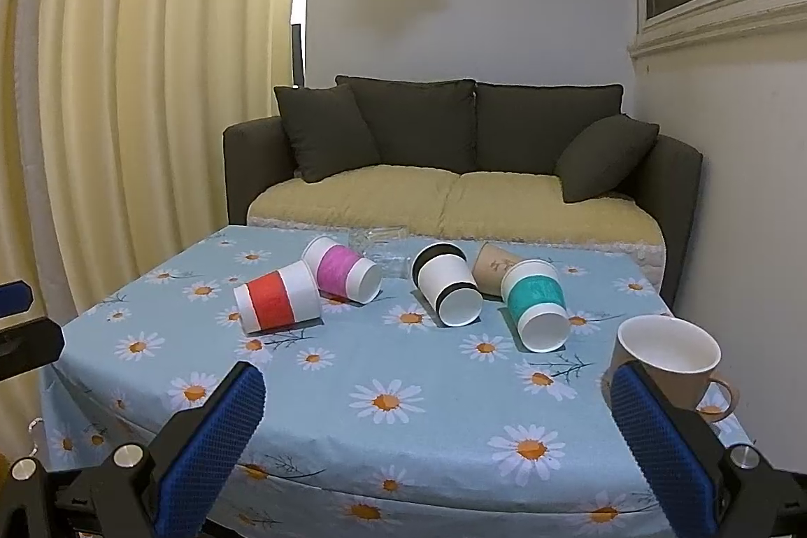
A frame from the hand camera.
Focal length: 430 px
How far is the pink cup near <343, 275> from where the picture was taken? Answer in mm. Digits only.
527
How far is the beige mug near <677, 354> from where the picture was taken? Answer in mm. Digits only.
340
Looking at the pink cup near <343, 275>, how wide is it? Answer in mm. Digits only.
65
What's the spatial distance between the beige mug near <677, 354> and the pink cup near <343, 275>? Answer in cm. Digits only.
39.0
